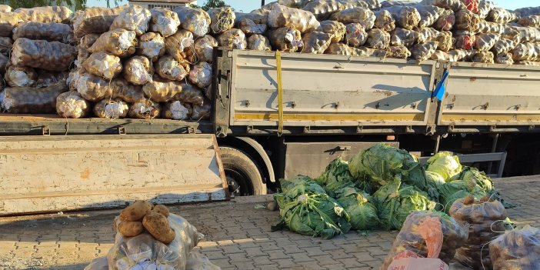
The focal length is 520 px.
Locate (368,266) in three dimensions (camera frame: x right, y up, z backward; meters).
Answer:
(0.93, -1.24, -4.87)

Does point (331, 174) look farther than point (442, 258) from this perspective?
Yes

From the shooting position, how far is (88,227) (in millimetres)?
5527

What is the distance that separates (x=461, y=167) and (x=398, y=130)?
40.4 inches

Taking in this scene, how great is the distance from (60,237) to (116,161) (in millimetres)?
1176

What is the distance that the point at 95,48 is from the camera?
20.7 ft

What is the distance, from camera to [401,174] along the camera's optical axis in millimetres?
6105

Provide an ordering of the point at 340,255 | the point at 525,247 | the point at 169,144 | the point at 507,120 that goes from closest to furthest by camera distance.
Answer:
the point at 525,247, the point at 340,255, the point at 169,144, the point at 507,120

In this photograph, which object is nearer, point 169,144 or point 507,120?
point 169,144

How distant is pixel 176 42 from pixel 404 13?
11.9 ft

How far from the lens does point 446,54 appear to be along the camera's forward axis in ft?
27.0

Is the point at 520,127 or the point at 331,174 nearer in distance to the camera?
the point at 331,174

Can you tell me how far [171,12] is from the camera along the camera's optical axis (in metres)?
6.52

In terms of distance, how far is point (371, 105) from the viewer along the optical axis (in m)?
7.36

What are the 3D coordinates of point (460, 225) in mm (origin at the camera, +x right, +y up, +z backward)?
(1438, -680, -3891)

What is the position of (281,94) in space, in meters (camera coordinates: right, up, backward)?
(0.16, 0.54, -6.79)

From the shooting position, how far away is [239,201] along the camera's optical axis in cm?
657

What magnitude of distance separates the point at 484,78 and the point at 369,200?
3578 millimetres

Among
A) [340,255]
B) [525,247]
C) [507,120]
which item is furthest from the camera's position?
[507,120]

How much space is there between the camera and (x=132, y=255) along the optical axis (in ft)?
10.8

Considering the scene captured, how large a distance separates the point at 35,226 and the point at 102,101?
1.72 metres

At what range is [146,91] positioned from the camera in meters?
6.45

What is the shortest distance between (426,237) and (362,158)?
117 inches
